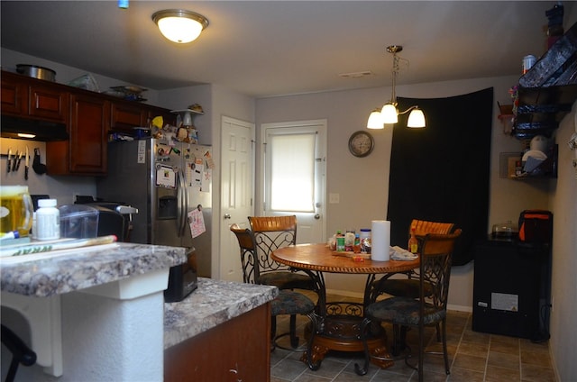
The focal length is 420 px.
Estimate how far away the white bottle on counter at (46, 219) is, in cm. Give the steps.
Edges: (45, 199), (45, 240)
True size ≈ 8.5 cm
Apparent size = 240 − 199 = 41 px
Depth = focal length × true size ÷ apparent size = 420 × 8.5 ÷ 41 = 87.1 cm
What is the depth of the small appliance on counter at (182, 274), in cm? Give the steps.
Edges: (185, 248), (185, 298)
True size ≈ 14.3 cm
Apparent size = 298 − 248 = 50 px
Depth = focal length × true size ÷ apparent size = 420 × 14.3 ÷ 50 = 120.1 cm
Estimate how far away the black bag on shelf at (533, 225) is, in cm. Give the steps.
Edges: (518, 226), (553, 226)
True size ≈ 28.8 cm
Apparent size = 553 − 518 = 35 px
Depth = focal length × true size ÷ apparent size = 420 × 28.8 ÷ 35 = 345.6 cm
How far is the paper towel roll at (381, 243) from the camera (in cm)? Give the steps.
Edges: (381, 220), (380, 261)
True size ≈ 28.8 cm
Apparent size = √((381 − 380)² + (261 − 220)²) = 41 px
Depth = focal length × true size ÷ apparent size = 420 × 28.8 ÷ 41 = 295.0 cm
